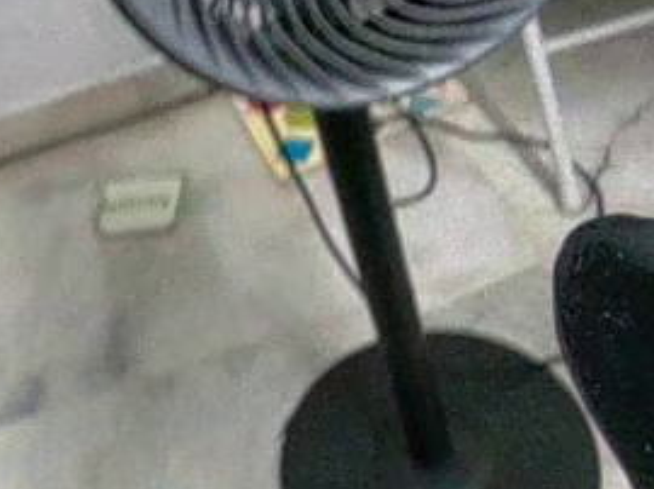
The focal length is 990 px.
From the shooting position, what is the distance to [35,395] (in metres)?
1.07

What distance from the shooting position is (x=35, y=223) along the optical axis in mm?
1252

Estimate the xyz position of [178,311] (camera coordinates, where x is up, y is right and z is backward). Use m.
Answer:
(-0.077, -0.173, -1.122)

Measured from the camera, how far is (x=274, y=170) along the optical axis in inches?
48.96

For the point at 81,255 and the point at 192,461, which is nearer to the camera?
the point at 192,461

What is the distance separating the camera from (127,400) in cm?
105.3

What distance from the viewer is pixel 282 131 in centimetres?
127.9

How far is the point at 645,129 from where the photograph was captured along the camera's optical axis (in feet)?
3.85

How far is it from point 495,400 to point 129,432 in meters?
0.37

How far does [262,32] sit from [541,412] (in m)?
0.60

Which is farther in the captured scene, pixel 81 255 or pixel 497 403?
pixel 81 255

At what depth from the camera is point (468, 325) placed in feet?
3.41

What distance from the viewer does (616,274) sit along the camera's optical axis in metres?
0.10

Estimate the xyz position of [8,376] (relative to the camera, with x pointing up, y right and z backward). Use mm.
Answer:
(-151, -363, -1097)

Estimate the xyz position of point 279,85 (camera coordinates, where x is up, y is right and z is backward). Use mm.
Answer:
(76, -24, -473)

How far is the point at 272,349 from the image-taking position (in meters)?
1.07

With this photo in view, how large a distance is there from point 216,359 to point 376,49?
0.65 meters

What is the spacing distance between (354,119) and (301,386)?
45.5cm

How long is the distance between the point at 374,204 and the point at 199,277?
0.49 m

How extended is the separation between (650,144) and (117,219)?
25.00 inches
